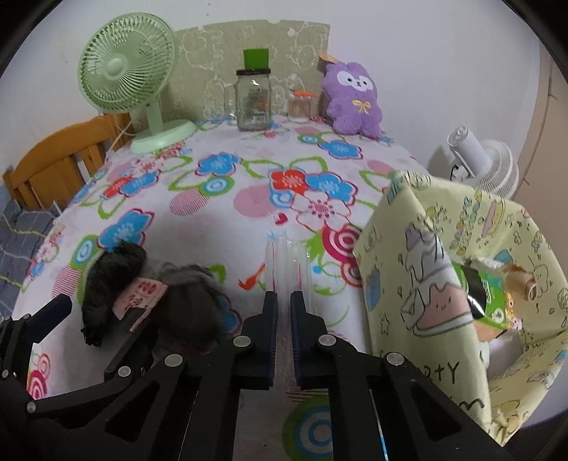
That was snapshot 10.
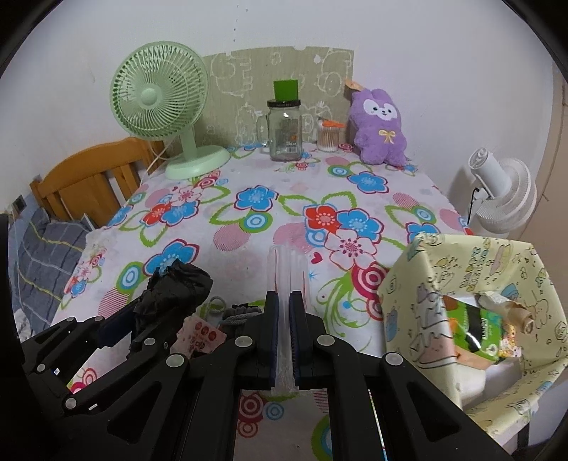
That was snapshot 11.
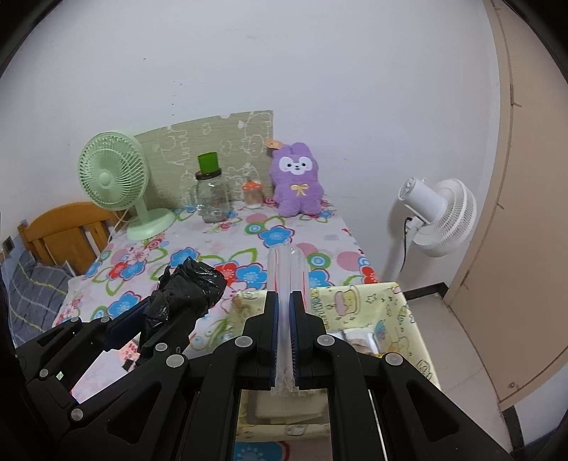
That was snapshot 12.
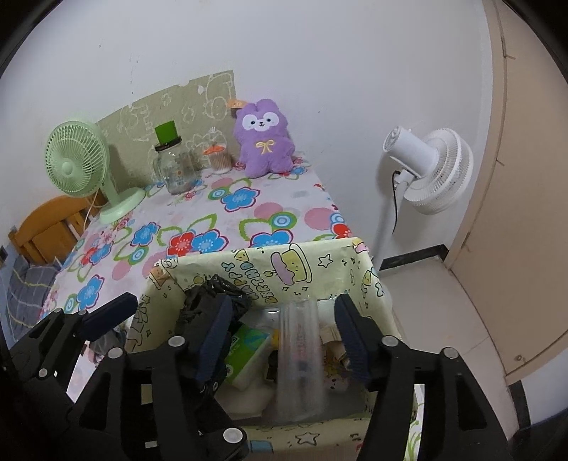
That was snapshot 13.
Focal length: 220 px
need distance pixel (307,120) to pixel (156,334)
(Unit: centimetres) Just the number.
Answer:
62.8
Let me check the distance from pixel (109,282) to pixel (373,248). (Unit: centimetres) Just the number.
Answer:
100.2
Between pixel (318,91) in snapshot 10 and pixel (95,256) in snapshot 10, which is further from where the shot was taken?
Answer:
pixel (318,91) in snapshot 10
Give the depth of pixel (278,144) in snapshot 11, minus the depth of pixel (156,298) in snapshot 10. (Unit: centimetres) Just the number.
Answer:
32.2
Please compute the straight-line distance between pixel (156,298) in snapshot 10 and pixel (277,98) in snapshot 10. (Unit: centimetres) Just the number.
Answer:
55.8
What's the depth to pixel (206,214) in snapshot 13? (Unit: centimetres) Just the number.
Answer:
41.8
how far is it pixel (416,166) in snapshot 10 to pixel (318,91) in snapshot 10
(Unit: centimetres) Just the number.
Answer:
32.6
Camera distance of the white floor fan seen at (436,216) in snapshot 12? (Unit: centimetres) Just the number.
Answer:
57.1
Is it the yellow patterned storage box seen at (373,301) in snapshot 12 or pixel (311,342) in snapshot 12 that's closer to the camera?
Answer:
pixel (311,342) in snapshot 12
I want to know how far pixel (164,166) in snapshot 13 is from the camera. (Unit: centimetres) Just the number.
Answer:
45.4
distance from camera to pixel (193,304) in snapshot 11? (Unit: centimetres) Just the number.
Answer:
14.2
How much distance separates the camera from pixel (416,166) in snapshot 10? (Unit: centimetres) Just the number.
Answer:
35.4
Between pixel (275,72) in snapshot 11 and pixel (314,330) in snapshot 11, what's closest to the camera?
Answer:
pixel (314,330) in snapshot 11
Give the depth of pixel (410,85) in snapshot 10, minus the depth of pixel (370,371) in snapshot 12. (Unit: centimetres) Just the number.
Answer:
37.1
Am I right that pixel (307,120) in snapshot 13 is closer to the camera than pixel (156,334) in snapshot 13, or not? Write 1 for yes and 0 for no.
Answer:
0
